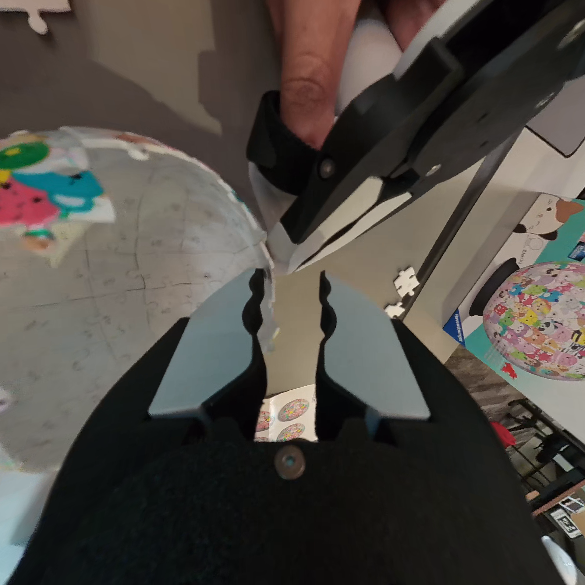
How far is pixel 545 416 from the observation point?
3241 millimetres

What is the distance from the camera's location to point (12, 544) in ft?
0.938

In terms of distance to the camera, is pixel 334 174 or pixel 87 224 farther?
pixel 87 224

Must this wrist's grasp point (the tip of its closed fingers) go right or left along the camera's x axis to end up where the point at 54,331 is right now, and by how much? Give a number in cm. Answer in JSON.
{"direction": "left", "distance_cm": 12.2}

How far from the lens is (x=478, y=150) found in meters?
0.105

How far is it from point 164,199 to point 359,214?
0.106m

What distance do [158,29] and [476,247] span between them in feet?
1.080

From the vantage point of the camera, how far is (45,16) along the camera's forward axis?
0.105 metres

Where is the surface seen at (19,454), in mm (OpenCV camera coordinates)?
(-93, 56, 84)

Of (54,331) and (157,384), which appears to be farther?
(54,331)

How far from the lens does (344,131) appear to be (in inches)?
2.87

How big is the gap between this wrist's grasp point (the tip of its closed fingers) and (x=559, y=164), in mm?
322

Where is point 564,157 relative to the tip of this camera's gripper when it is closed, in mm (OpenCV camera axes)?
(279, -128, 108)

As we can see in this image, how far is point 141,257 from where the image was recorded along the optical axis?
6.43 inches

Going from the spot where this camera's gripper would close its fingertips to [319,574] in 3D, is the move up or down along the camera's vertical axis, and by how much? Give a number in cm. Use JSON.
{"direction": "down", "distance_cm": 5.3}

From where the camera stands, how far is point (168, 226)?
155mm

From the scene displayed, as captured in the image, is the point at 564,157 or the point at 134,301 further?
the point at 564,157

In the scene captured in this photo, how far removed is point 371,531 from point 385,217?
14.0 centimetres

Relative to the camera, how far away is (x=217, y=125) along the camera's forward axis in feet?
0.473

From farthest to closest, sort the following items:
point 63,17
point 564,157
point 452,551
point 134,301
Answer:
point 564,157
point 134,301
point 63,17
point 452,551

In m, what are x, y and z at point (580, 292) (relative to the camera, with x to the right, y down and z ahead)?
(0.275, 0.000, 0.234)

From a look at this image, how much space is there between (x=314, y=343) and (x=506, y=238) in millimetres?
259

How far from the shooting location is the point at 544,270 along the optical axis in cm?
25.9

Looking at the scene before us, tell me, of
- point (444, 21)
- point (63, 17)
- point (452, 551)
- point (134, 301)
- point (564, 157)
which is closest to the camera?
point (452, 551)

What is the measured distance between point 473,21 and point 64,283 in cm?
19.1

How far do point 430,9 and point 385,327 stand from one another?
0.110 meters

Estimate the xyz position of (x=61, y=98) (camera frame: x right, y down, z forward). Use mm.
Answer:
(-112, -93, 119)
